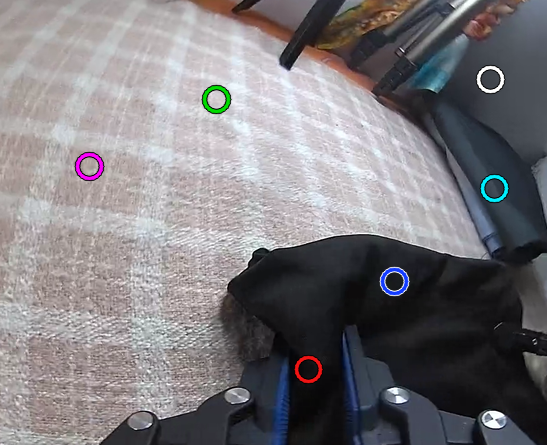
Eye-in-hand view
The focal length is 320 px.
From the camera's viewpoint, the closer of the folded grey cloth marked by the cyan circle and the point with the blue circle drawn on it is the point with the blue circle drawn on it.
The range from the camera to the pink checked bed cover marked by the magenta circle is 11.9 centimeters.
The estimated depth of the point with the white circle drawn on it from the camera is 43.3 centimeters.
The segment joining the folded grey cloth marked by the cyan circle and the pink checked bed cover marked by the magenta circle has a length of 40.8 centimeters.
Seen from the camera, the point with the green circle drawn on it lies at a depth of 18.9 centimeters.
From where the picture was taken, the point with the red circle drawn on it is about 10.0 centimeters away.
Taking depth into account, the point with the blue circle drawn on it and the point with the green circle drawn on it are 14.9 centimeters apart.
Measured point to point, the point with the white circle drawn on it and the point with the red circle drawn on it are 59.2 centimeters apart.
